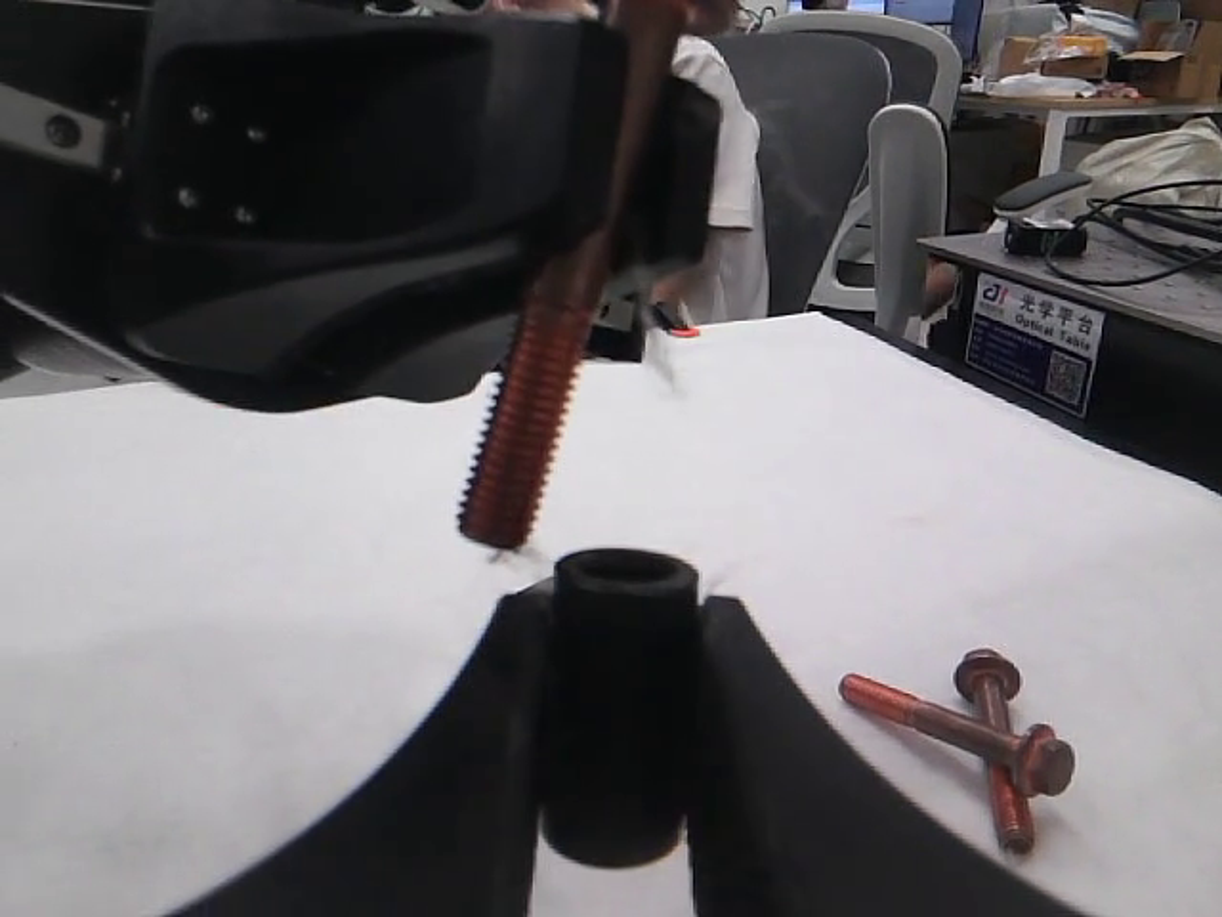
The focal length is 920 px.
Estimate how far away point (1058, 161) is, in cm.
333.9
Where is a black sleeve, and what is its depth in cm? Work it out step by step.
Pixel: (625, 726)
Endpoints: (614, 868), (625, 549)
Apparent span = √((625 - 614)² + (868 - 549)²) = 319 px
Actual span ≈ 3.6 cm
Distance = focal length · actual span / apparent span = 920 · 3.6 / 319 = 10.4 cm
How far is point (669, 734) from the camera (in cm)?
10.2
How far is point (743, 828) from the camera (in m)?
0.07
